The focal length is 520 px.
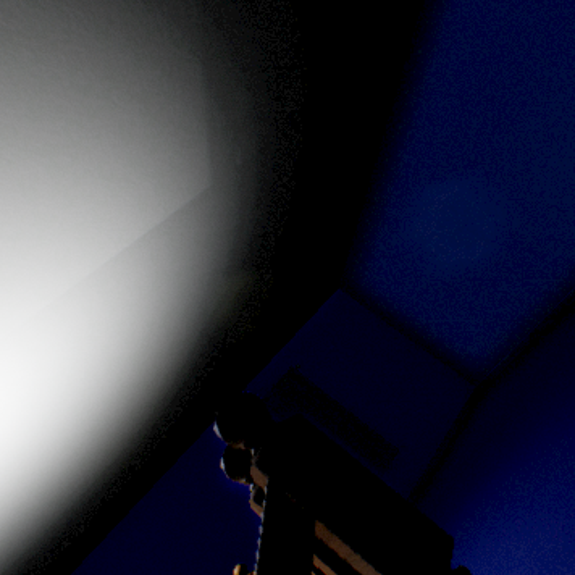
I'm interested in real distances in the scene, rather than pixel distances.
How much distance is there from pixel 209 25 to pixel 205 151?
94cm

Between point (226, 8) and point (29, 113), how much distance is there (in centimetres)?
132

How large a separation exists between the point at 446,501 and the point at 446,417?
123 inches

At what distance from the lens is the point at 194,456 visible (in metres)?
8.19

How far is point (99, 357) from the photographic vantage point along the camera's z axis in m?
4.44

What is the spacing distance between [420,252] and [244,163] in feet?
13.7

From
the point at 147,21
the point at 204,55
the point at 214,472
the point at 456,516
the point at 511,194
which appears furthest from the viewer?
the point at 214,472

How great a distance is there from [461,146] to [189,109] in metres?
3.81

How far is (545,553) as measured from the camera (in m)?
2.67

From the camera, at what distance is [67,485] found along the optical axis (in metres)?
5.47

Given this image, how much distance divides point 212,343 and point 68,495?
2101 mm

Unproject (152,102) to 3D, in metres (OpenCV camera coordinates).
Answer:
(-0.78, -1.10, 3.11)

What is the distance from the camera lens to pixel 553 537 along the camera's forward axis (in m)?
2.70

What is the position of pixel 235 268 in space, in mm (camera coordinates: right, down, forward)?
(-522, -207, 5510)

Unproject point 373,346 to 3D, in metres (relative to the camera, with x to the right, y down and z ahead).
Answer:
(1.62, 1.06, 9.36)

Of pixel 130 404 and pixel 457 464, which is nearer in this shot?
pixel 130 404

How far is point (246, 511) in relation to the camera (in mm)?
7815

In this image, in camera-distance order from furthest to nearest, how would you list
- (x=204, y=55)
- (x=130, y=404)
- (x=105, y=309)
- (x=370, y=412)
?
1. (x=370, y=412)
2. (x=130, y=404)
3. (x=105, y=309)
4. (x=204, y=55)

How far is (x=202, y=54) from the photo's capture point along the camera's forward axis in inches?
125

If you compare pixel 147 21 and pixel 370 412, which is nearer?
pixel 147 21

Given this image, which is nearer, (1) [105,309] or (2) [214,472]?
(1) [105,309]

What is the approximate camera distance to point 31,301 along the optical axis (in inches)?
133

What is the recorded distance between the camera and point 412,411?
876 centimetres
